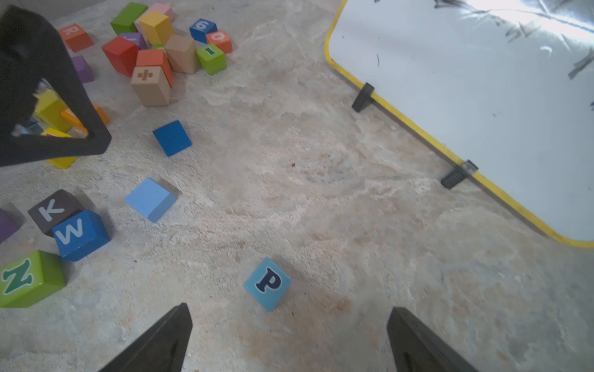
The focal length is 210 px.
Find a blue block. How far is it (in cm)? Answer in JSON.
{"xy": [263, 285], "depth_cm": 16.8}
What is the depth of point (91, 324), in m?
0.168
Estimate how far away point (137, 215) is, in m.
0.209
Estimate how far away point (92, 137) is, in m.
0.137
